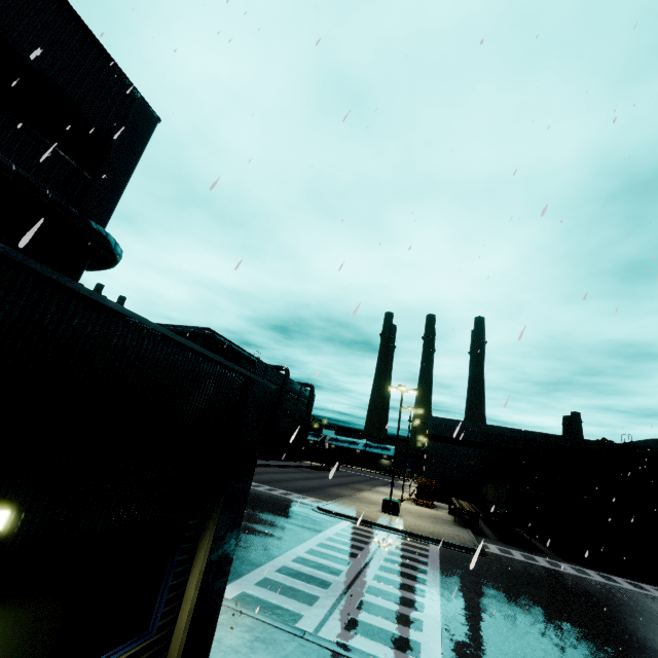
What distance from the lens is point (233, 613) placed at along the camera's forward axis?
285 inches

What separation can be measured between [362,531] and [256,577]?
10925 millimetres

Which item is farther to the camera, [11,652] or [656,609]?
[656,609]

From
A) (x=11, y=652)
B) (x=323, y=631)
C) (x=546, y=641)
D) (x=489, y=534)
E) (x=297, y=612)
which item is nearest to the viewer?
(x=11, y=652)

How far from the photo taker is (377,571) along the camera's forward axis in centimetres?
1313

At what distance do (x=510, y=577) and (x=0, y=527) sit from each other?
2044 centimetres

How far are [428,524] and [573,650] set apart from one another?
615 inches

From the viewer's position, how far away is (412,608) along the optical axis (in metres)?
10.4

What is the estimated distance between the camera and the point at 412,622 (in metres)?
9.44

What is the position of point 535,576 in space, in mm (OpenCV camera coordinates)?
(10740, 12882, 17141)

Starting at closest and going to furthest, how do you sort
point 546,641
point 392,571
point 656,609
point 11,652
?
1. point 11,652
2. point 546,641
3. point 392,571
4. point 656,609

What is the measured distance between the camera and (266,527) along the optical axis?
1609cm

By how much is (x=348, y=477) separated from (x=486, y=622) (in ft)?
165

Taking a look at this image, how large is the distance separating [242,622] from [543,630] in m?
10.0

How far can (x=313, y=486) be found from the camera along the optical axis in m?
35.4

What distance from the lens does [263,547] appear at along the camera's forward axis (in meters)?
13.2

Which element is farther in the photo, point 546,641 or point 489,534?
point 489,534

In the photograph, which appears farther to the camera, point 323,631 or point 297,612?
point 297,612

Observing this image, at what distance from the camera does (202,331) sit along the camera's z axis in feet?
129

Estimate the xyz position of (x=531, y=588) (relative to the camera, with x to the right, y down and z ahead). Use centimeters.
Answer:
(914, 1174, 1488)

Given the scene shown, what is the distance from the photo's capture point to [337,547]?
15.2m

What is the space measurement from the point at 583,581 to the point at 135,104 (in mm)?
31392

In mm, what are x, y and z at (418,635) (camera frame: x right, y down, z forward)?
(2397, 8177, 8766)
